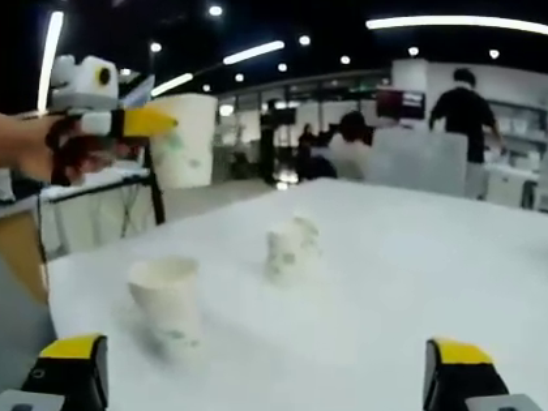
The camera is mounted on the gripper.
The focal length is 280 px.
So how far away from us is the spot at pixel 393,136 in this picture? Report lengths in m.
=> 1.136 m
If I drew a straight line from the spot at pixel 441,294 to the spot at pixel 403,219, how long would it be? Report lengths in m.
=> 0.374 m
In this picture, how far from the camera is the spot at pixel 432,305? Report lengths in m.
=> 0.317 m
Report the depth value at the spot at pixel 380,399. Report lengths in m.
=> 0.188 m
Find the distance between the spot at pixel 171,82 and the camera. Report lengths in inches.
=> 213.0 in
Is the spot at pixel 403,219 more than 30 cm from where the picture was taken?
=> Yes
